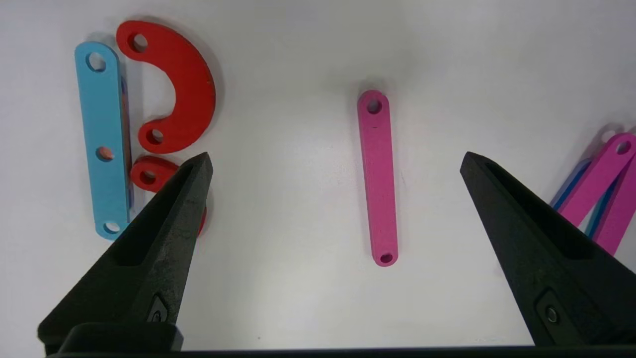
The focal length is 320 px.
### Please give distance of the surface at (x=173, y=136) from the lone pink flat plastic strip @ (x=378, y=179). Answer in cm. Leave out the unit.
12.8

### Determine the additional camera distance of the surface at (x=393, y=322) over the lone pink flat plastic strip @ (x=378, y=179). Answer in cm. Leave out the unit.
6.2

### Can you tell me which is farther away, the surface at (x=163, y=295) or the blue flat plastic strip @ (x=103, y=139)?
blue flat plastic strip @ (x=103, y=139)

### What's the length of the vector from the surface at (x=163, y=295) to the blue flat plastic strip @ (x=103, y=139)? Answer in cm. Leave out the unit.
13.9

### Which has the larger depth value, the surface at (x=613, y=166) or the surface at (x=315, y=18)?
surface at (x=613, y=166)

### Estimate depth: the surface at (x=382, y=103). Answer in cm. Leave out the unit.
18.6

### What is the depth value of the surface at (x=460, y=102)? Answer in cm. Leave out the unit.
19.8

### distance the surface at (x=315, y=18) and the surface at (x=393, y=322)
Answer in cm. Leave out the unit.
24.1

